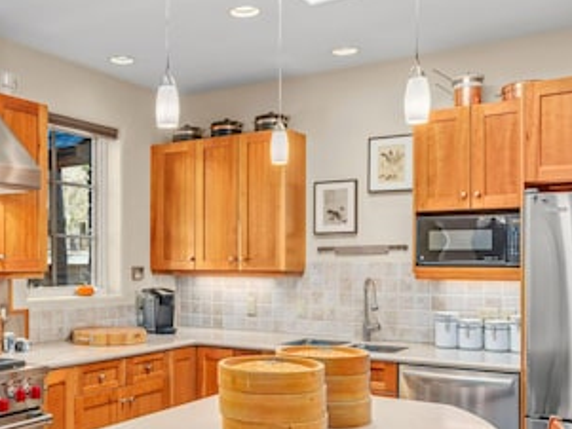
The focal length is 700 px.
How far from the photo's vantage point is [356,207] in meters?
4.81

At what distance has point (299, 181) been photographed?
491cm

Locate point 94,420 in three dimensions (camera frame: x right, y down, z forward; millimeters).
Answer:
(-1061, 1143, 3707)

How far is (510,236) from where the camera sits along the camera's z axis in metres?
4.00

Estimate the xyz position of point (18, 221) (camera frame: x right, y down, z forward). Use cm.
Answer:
(-149, 3, 373)

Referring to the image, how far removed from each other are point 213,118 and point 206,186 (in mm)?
673

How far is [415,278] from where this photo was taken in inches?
178

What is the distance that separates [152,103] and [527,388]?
10.6 ft

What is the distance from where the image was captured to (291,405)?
1.71m

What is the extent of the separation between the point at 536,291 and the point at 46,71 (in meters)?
3.09

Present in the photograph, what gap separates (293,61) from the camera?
15.4 ft

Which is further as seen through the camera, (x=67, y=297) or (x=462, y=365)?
(x=67, y=297)

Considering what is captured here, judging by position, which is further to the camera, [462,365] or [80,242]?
[80,242]

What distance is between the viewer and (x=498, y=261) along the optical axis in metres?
4.01

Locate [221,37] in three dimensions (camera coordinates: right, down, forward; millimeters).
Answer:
(-391, -1037, 4169)

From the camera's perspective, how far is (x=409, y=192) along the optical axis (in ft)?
15.2

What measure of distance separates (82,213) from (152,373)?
136 cm

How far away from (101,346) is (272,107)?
2157 mm

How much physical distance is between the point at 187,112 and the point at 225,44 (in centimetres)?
128

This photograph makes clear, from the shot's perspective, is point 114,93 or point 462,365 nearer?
point 462,365

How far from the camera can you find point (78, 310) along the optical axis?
4468 mm
